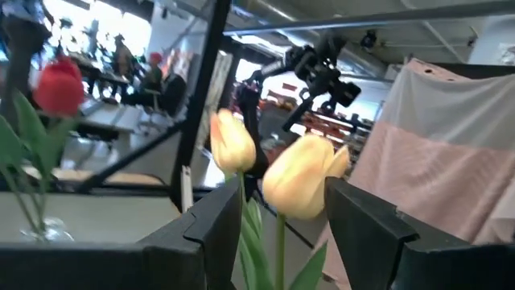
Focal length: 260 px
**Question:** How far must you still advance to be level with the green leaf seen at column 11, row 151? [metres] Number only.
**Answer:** 0.152

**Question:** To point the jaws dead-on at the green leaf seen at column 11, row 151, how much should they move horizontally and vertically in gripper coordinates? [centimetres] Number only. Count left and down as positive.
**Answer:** (+26.7, +4.0)

